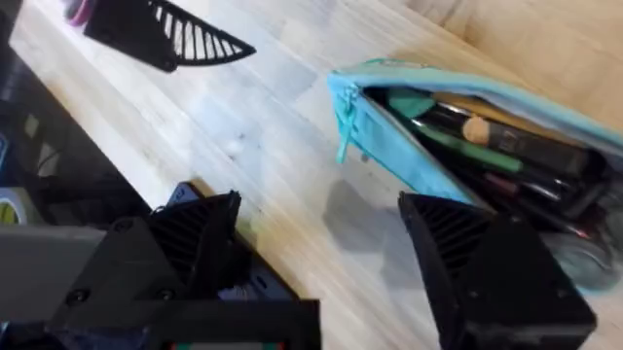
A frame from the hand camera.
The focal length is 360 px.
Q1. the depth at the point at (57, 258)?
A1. The point at (57, 258) sits about 26cm away.

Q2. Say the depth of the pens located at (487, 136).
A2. 27cm from the camera.

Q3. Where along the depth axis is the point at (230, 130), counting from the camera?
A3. About 41cm.

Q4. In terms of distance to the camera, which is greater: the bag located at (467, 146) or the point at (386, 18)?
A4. It would be the point at (386, 18).

